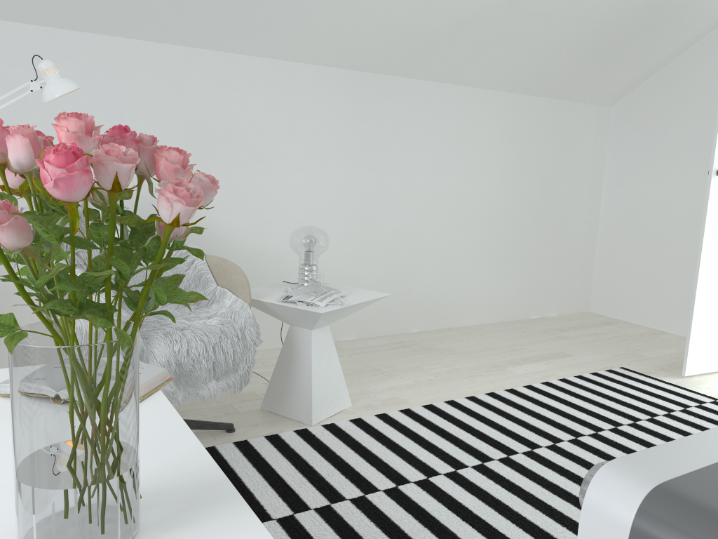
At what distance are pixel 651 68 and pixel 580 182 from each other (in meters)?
0.91

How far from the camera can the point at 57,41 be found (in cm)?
283

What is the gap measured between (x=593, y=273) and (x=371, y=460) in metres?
3.36

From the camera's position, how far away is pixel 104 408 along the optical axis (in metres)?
0.81

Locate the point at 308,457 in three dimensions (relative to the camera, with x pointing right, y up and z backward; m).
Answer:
(-0.18, -0.69, -2.29)

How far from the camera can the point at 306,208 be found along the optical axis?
3.61m

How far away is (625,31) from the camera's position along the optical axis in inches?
154

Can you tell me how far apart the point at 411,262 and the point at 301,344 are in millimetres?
1574

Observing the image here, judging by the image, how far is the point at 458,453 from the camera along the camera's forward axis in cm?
238

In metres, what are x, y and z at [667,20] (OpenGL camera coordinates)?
(1.94, 1.56, -3.90)

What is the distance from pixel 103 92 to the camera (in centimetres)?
296

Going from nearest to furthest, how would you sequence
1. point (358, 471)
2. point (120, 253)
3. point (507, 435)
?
point (120, 253) < point (358, 471) < point (507, 435)

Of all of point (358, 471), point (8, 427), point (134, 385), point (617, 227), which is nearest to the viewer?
point (134, 385)

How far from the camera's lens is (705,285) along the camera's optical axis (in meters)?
3.38

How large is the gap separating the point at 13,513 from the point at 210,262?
163 centimetres

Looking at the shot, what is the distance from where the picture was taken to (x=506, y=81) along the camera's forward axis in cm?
411

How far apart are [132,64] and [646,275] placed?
12.3 feet

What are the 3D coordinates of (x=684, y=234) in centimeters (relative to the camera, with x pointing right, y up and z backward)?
(228, 25, -435)

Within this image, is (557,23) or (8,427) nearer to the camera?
(8,427)

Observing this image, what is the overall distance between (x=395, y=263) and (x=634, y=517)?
3575mm

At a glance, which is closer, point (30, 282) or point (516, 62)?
point (30, 282)

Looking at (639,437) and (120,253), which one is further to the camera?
(639,437)

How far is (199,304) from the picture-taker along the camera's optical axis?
2.46m
